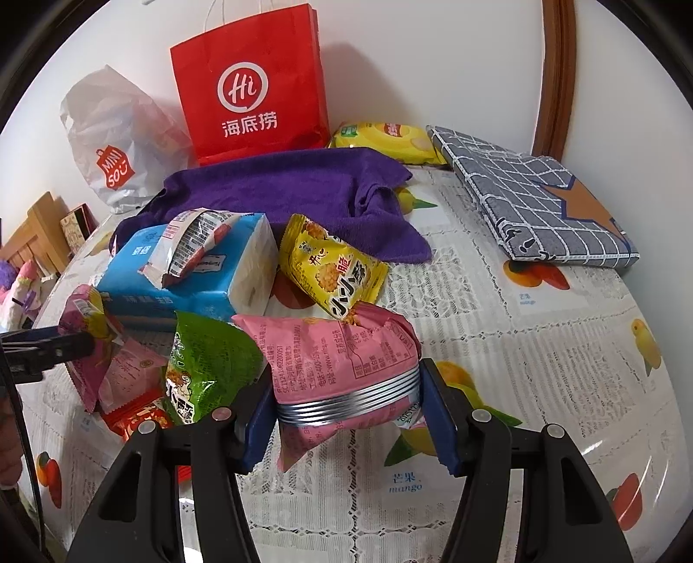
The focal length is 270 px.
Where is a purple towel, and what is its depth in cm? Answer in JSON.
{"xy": [340, 188], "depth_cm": 30.7}
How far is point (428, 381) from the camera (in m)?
0.094
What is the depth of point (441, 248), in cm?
23.8
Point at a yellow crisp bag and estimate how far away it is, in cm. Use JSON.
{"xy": [340, 276], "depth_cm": 17.8}
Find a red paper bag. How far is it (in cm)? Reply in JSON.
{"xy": [249, 79], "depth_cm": 26.6}
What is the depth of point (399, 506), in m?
0.103
